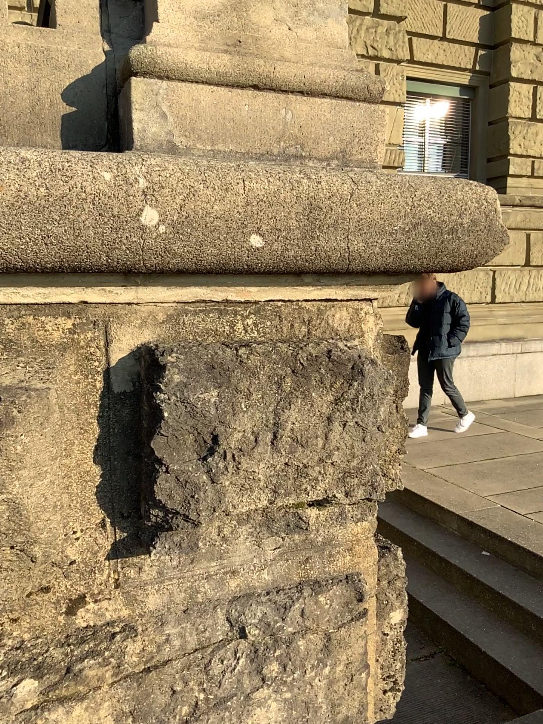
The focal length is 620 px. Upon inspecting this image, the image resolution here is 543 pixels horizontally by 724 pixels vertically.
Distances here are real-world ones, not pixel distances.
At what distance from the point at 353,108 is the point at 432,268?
11.9 inches

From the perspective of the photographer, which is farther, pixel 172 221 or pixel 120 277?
pixel 120 277

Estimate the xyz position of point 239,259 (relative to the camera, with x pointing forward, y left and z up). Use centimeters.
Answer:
(84, 4, 14)

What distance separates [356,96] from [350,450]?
22.5 inches

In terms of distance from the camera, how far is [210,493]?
0.89 meters

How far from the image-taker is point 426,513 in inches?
180

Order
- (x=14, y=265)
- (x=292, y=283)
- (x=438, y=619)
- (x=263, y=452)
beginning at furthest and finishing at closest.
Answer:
1. (x=438, y=619)
2. (x=292, y=283)
3. (x=263, y=452)
4. (x=14, y=265)

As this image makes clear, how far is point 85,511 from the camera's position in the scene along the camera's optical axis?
3.02ft

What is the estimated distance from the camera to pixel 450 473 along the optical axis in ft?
16.3

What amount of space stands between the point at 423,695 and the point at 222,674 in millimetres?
2619

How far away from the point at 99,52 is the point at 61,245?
0.41 meters

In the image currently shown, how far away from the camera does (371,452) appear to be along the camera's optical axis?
100 cm

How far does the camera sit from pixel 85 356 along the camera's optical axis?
892 millimetres

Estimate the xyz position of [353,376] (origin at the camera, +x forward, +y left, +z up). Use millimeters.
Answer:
(960, -127, -23)

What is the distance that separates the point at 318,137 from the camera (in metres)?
0.99

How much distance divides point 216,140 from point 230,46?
156 mm

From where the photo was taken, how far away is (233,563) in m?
1.03

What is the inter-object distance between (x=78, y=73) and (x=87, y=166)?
32cm

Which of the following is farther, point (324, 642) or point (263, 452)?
point (324, 642)

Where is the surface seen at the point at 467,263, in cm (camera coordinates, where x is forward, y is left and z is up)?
(95, -30, 15)

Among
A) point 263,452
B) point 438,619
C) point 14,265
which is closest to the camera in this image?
point 14,265

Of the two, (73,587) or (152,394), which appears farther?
(73,587)

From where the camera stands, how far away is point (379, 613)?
4.01 ft
